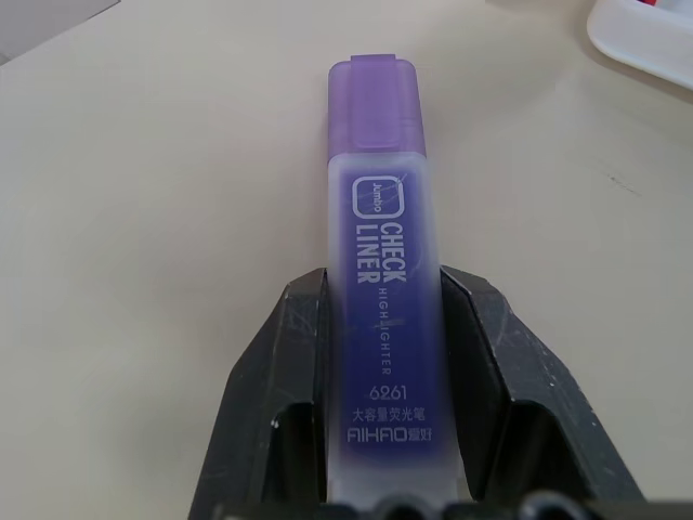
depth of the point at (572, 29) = 136 millimetres.
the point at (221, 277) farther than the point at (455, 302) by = 24 millimetres.
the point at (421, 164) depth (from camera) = 97 millimetres.
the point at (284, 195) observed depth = 113 millimetres.
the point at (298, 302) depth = 78 millimetres.
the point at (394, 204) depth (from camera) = 91 millimetres.
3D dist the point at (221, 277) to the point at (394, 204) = 45 millimetres.
